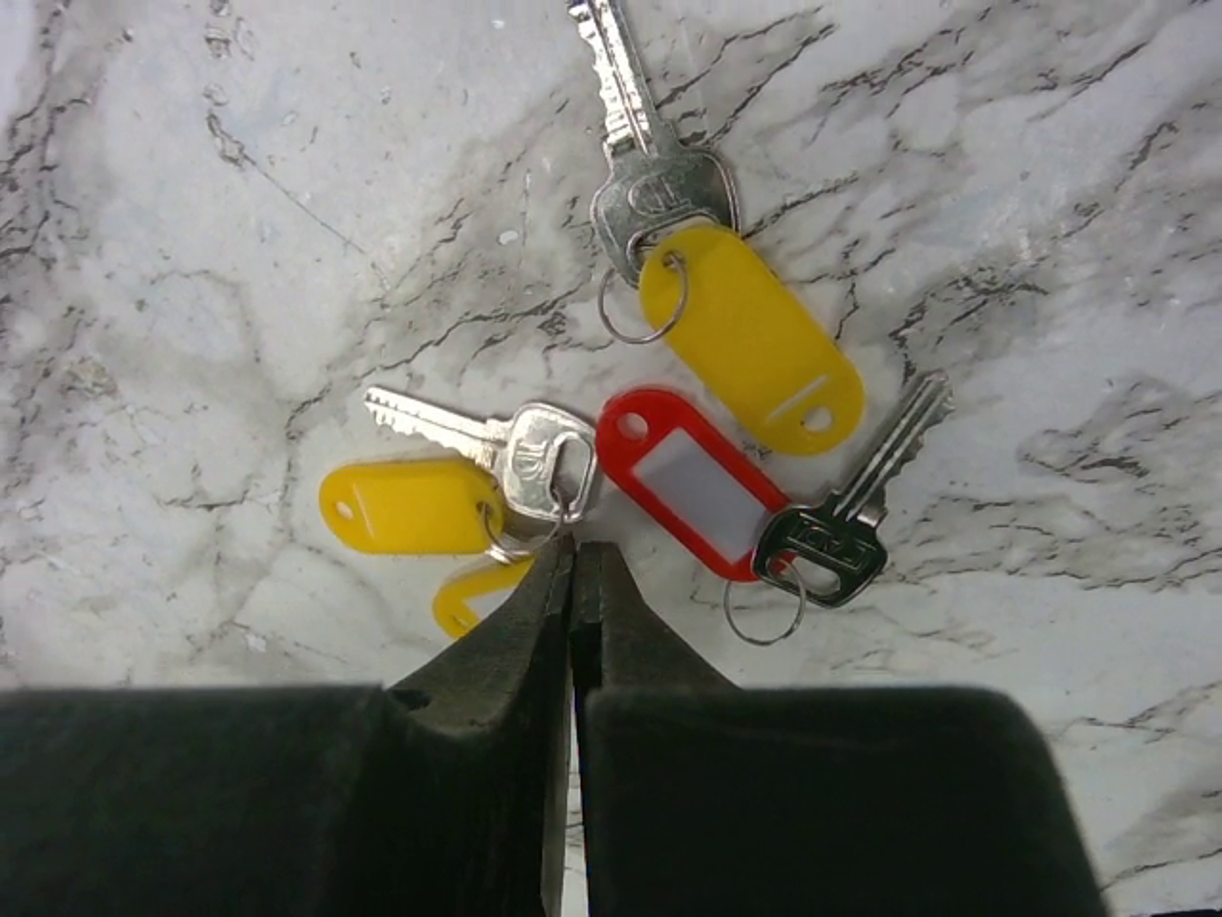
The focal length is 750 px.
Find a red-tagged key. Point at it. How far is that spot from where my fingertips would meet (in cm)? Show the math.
Where the fingertips would meet: at (580, 554), depth ~ 14.9 cm
Red-tagged key: at (663, 453), depth ~ 14.7 cm
Forward = object depth - fingertip depth = 14.7 - 14.9 = -0.2 cm
Right of the fingertips ~ 1.6 cm
Down from the fingertips ~ -2.0 cm
Straight-line distance = sqrt(forward**2 + right**2 + down**2) = sqrt((-0.2)**2 + 1.6**2 + (-2.0)**2) = 2.6 cm
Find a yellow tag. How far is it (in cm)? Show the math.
Position in the image: (745, 335)
Opposite edges: (661, 245), (842, 439)
Span in the image = sqrt((842 - 661)**2 + (439 - 245)**2) = 265 px
Real span ~ 4.8 cm
Distance = focal length * real span / span in the image = 750 * 4.8 / 265 = 13.6 cm
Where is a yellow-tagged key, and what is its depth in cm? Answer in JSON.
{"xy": [482, 591], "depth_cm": 17.6}
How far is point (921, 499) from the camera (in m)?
0.141
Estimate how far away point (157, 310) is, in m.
0.165
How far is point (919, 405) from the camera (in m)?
0.132
